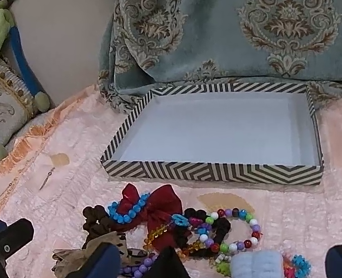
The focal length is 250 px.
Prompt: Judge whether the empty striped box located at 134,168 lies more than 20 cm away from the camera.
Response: yes

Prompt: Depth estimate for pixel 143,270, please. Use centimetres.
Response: It's roughly 22.9 cm from the lens.

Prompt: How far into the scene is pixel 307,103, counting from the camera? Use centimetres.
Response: 39.2 cm.

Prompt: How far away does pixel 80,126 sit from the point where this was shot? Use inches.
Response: 22.7 in.

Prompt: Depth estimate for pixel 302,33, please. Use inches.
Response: 16.7 in, roughly.

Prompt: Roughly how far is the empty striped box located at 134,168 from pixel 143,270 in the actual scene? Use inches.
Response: roughly 6.6 in

